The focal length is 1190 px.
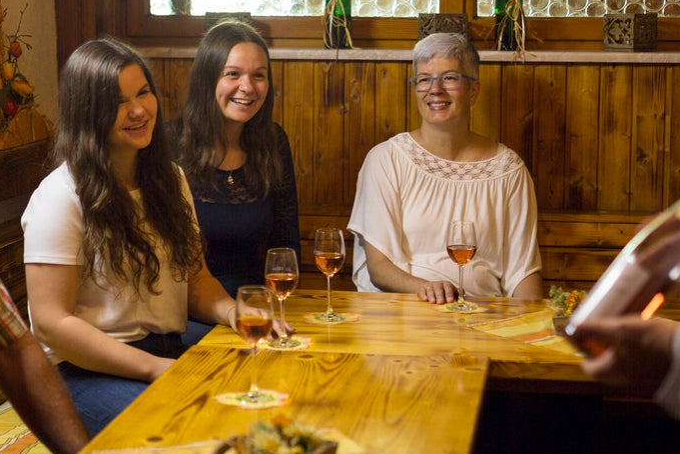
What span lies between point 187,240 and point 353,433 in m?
1.20

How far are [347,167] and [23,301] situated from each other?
1.36 m

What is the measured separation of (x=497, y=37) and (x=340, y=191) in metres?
0.85

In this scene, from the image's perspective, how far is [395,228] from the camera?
389 cm

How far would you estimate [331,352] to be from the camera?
2.55 meters

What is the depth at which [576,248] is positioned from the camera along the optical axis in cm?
453

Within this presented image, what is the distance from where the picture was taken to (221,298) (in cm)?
310

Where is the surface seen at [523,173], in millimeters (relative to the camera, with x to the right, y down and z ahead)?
(597, -174, 3896)

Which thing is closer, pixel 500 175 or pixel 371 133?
pixel 500 175

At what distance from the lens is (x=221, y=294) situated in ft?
10.2

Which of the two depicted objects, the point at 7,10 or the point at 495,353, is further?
the point at 7,10

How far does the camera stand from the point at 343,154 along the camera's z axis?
469 cm

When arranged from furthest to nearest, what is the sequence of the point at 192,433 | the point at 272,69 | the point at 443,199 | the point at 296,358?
the point at 272,69
the point at 443,199
the point at 296,358
the point at 192,433

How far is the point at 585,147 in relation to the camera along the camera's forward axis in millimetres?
4558

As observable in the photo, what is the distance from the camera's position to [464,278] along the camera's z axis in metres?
3.78

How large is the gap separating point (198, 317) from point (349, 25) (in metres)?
1.93

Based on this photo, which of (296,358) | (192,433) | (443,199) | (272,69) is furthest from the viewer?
(272,69)

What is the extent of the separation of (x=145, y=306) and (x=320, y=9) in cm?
221

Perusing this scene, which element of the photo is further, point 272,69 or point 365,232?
point 272,69

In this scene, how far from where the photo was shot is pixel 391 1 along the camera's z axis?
4.82 meters

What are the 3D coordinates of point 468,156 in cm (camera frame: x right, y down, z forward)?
(42, -23, 392)

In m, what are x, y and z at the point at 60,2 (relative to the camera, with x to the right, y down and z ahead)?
(-1.16, -0.93, 4.91)

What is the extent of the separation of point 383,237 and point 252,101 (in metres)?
0.61
